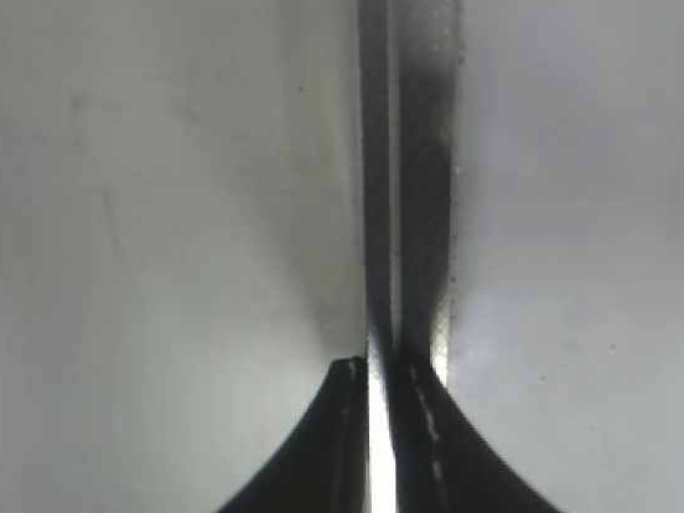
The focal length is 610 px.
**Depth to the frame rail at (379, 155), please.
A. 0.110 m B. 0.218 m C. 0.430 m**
A

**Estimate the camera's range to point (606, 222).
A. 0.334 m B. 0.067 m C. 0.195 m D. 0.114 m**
D

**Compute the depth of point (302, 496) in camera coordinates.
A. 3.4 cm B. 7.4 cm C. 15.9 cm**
B

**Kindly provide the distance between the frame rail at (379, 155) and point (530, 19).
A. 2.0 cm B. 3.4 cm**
B

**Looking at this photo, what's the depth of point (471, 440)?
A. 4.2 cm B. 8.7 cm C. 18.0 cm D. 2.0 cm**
B

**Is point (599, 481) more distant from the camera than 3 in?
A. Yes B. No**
A

